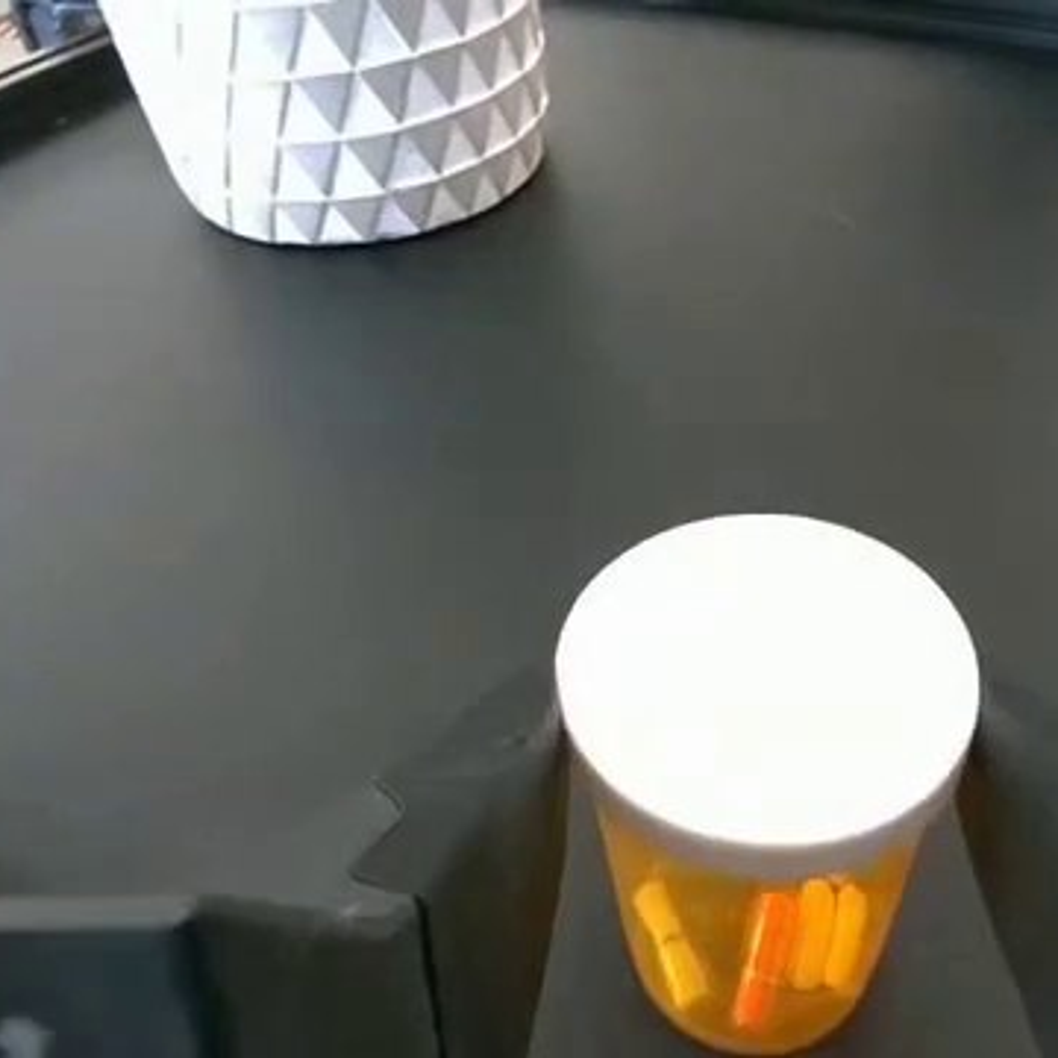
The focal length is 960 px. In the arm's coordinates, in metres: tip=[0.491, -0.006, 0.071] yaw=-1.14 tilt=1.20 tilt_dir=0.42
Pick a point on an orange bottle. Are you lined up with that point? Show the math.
Orange bottle: pixel (762, 771)
Going straight down, the gripper lands at: (763, 704)
Offset right in the picture ≈ -0.003 m
Offset up in the picture ≈ -0.018 m
Picture right, in the arm's axes = (cos(yaw), sin(yaw)) = (cos(-1.14), sin(-1.14)) = (0.418, -0.909)
Picture up, in the arm's axes = (-sin(yaw), cos(yaw)) = (0.909, 0.418)
Move = offset right × picture right + offset up × picture up = -0.003 × (0.418, -0.909) + (-0.018) × (0.909, 0.418) = (-0.018, -0.005) m
Target = tip + move = (0.491, -0.006) + (-0.018, -0.005) = (0.473, -0.011) m
Length of the move = √((-0.018)² + (-0.005)²) = 0.019 m
Lined up (within 0.02 m)? 0.019 < 0.02, so yes
